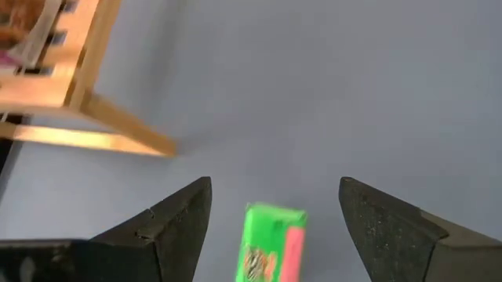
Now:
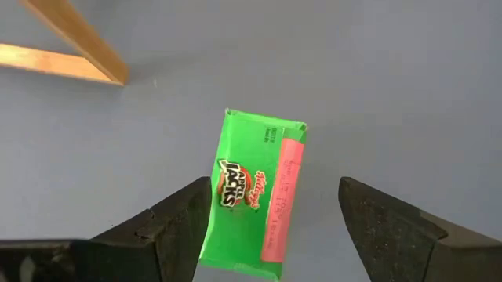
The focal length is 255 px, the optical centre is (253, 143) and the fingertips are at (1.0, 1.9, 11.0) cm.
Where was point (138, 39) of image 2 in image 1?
[179, 118]
